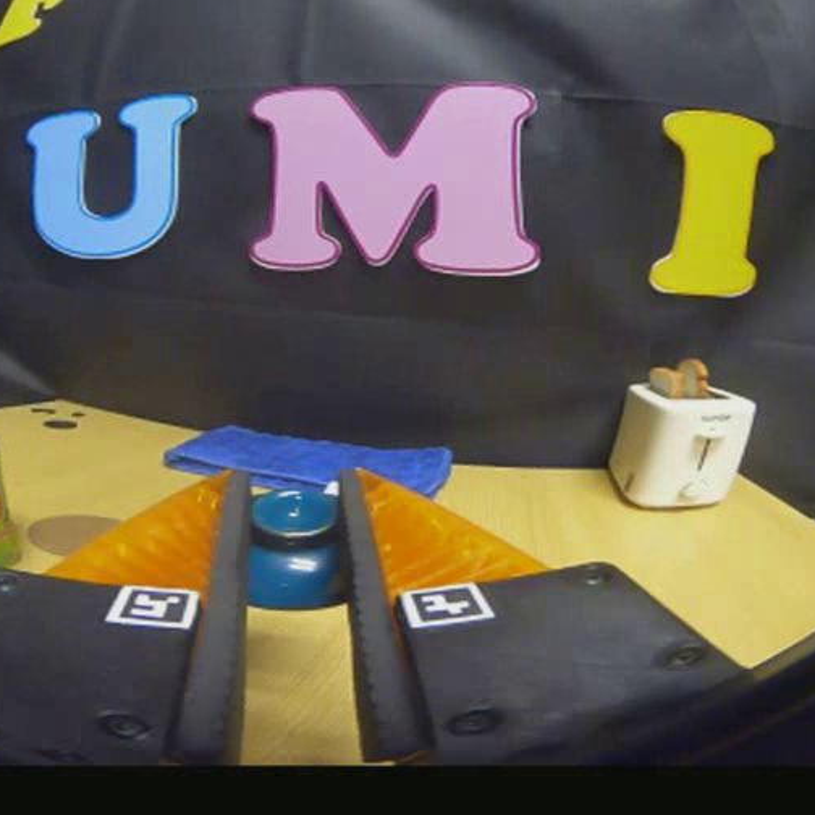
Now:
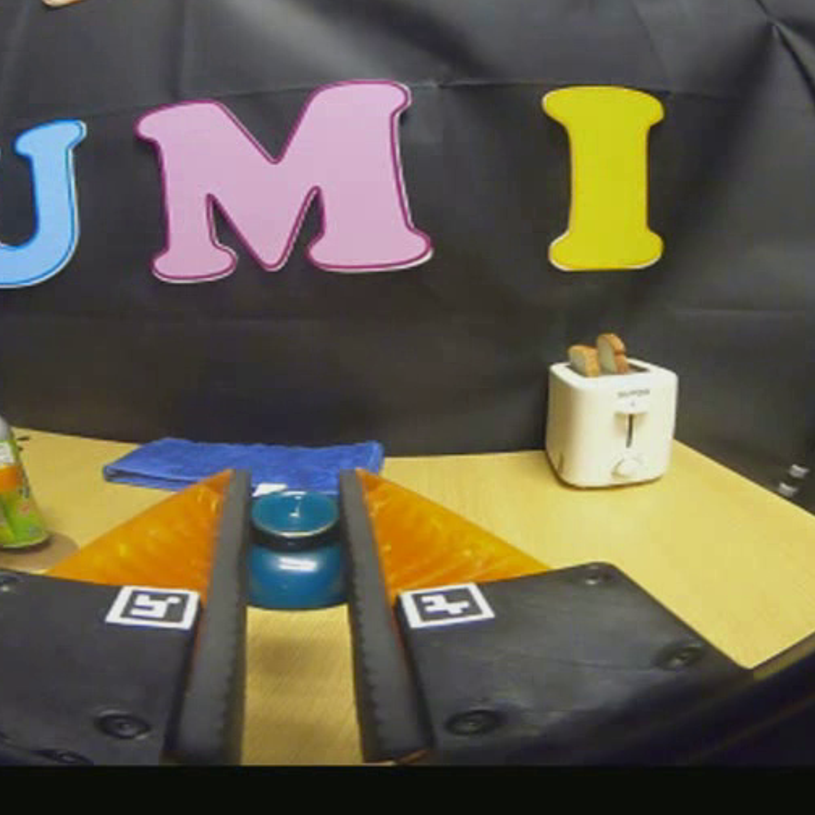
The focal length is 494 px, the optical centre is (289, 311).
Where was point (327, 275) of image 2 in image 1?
[431, 275]
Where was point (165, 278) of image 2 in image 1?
[263, 264]
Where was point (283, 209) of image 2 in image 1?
[395, 204]
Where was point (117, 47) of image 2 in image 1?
[234, 26]
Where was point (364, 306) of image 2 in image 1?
[463, 310]
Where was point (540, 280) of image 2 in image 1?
[637, 299]
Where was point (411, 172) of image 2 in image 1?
[528, 179]
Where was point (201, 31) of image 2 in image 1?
[324, 18]
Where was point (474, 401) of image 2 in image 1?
[551, 414]
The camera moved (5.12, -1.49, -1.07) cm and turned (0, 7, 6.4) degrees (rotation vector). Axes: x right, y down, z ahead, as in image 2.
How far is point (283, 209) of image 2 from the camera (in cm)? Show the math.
Same point in image 1: (395, 204)
Lens distortion: too large to triangulate
Depth ≈ 60.8 cm
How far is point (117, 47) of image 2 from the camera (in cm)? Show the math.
Same point in image 1: (234, 26)
Lens distortion: too large to triangulate
Depth ≈ 61.1 cm
